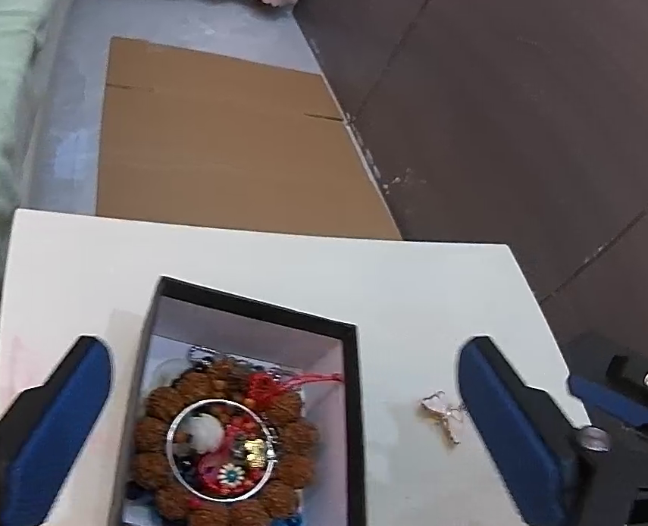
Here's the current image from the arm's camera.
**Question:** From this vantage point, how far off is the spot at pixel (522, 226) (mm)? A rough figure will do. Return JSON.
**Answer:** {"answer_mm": 825}

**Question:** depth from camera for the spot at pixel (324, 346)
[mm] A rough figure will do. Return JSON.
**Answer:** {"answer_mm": 247}

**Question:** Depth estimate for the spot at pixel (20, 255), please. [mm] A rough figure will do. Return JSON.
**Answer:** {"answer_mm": 229}

